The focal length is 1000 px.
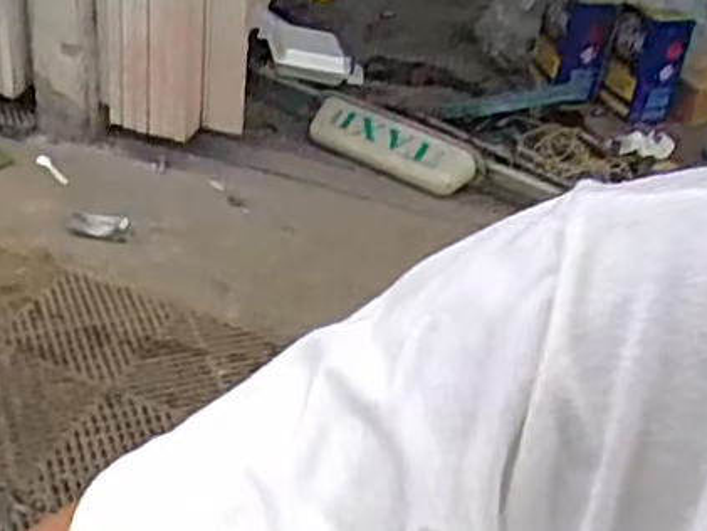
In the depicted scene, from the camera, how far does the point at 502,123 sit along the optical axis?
6.088ft

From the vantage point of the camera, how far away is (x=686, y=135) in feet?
6.85

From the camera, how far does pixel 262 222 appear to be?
1.65m

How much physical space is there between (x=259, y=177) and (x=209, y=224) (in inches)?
7.12

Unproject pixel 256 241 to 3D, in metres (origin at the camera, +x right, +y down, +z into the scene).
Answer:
(-0.156, -0.039, 1.597)

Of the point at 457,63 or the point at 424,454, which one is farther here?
the point at 457,63

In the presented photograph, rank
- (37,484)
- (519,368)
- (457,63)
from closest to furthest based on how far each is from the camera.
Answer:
1. (519,368)
2. (37,484)
3. (457,63)

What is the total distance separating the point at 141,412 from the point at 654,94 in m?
1.27

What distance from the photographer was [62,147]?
5.918 feet

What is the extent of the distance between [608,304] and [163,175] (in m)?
1.62

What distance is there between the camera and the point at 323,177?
1.80 m

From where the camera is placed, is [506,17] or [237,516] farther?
[506,17]

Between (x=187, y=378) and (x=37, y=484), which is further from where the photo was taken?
(x=187, y=378)

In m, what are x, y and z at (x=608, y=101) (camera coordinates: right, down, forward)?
(0.502, -0.323, 1.997)

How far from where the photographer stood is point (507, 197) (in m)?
1.81

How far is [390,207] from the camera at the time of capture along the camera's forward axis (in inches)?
67.18

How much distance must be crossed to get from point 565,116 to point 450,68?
13.99 inches

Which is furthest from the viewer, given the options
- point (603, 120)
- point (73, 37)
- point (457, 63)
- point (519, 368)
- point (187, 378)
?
point (457, 63)

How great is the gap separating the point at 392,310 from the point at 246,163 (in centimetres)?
155.5

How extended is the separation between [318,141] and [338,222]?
0.29 m

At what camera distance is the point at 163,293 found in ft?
4.81

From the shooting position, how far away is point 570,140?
1897 millimetres

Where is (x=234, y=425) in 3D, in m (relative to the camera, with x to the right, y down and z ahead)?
(-0.038, 0.051, 0.319)
